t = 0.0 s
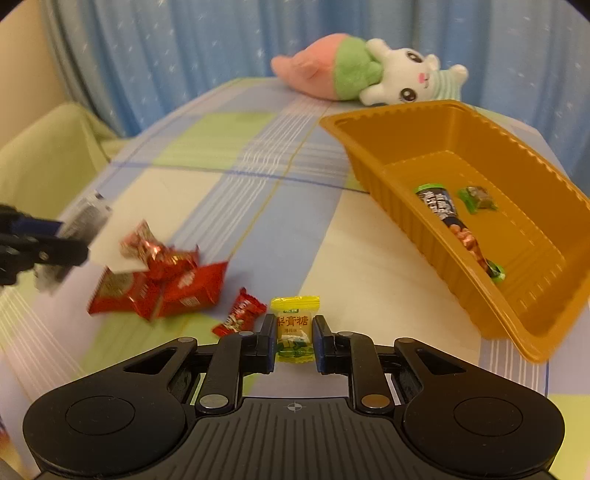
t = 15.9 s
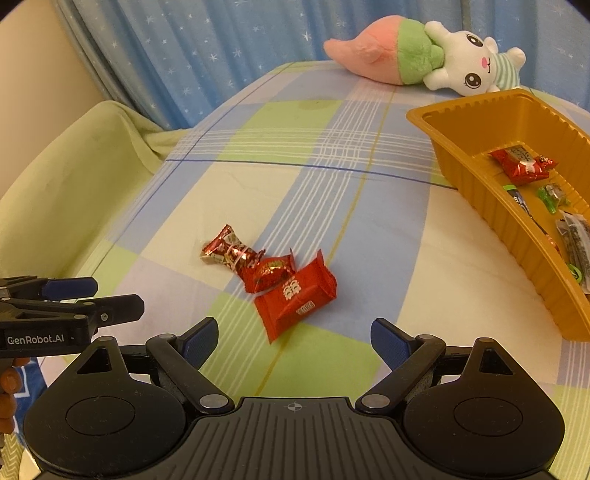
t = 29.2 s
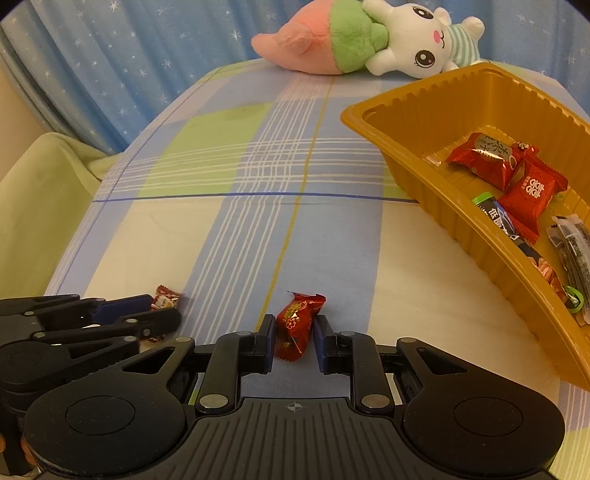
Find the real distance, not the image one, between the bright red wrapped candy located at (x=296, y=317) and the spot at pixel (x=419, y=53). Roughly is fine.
358 millimetres
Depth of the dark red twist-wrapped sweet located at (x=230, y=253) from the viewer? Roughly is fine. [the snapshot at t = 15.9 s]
239 millimetres
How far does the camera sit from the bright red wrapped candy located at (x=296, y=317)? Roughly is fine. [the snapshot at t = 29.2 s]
137 millimetres
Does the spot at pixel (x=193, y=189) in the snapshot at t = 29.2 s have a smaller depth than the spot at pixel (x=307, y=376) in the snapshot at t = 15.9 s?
Nope
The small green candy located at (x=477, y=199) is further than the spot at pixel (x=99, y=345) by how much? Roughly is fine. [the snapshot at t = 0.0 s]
40 millimetres
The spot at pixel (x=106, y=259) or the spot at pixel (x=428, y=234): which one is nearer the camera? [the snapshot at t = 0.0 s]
The spot at pixel (x=428, y=234)
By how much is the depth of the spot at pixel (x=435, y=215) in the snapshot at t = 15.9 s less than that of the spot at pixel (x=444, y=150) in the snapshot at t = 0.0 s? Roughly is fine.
79 millimetres
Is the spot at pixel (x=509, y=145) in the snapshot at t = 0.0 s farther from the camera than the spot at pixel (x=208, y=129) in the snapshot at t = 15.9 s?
Nope
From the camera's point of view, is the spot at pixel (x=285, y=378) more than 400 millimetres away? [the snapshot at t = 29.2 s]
Nope
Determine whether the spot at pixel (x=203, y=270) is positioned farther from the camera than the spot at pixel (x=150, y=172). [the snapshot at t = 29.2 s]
Nope
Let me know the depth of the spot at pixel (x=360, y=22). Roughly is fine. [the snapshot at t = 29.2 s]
255 millimetres
